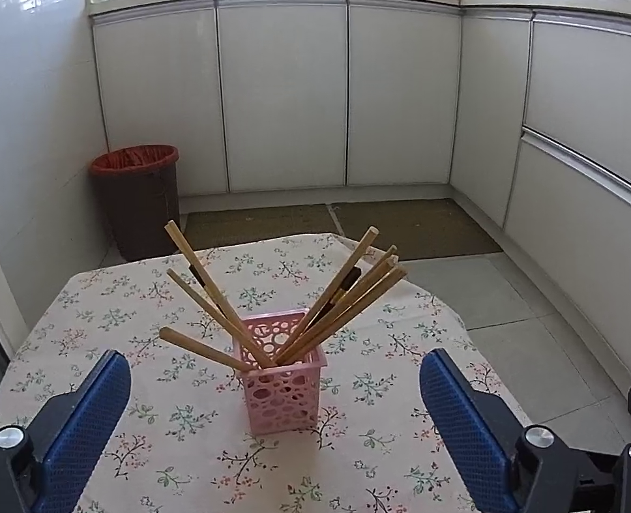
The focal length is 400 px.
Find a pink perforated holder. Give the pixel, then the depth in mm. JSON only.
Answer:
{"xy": [282, 374], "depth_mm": 328}

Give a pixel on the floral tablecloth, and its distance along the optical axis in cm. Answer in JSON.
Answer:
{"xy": [212, 508], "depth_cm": 29.8}

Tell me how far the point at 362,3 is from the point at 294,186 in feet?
2.155

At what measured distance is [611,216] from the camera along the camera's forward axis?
2.217 feet

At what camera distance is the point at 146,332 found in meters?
0.494

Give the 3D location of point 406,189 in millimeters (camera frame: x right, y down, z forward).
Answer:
(336, -244, 1440)

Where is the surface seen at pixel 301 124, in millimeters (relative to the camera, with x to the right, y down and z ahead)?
(-40, -422, 1247)

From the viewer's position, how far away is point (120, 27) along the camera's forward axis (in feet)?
3.187

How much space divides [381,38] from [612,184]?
32.28 inches

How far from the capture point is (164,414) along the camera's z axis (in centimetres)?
38.5

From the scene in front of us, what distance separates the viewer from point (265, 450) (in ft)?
1.174

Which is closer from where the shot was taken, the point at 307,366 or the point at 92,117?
the point at 307,366

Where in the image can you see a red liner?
(136,158)

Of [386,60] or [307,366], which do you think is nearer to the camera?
[307,366]

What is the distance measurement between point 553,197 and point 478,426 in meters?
0.983

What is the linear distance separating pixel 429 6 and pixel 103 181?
113.3 centimetres

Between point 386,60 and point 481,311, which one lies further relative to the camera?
point 386,60

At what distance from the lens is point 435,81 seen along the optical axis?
122.4cm

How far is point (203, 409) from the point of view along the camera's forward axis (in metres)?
0.396

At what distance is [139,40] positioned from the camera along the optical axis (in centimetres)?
100.8
